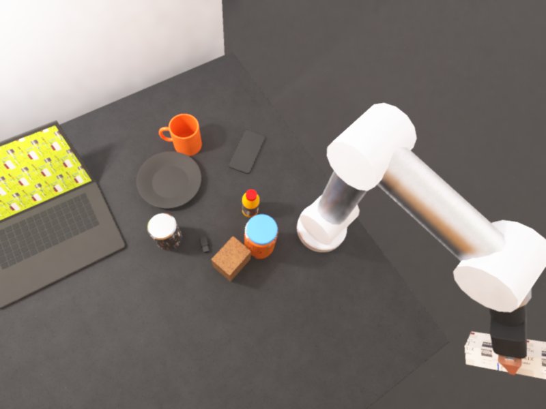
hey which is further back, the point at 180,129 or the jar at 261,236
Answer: the point at 180,129
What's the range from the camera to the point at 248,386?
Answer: It's about 94.6 cm away.
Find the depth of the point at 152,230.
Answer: That's 96.6 cm.
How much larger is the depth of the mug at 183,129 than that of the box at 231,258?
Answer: by 20.5 cm
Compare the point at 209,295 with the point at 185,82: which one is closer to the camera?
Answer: The point at 209,295.
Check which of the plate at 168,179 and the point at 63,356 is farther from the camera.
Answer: The plate at 168,179 is the more distant one.
